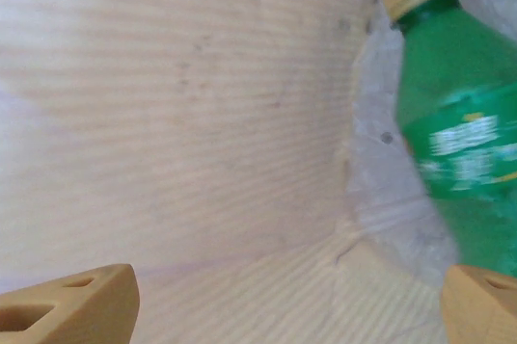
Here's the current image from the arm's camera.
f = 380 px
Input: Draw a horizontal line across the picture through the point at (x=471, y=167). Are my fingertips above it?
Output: No.
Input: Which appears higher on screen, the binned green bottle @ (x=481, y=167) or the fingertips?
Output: The binned green bottle @ (x=481, y=167) is higher in the photo.
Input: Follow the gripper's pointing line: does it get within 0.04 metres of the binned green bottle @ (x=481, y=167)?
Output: No.
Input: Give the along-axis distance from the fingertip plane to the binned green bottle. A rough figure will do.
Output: 0.05 metres along the approach axis.
